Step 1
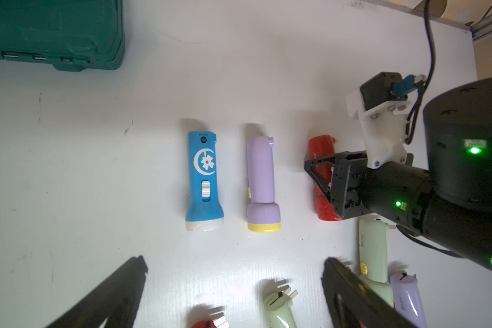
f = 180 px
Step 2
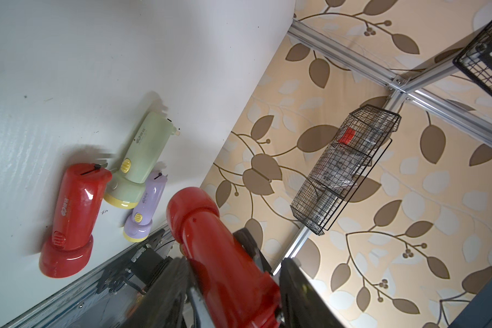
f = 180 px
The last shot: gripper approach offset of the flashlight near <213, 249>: 2 cm
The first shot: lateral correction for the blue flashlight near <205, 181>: left
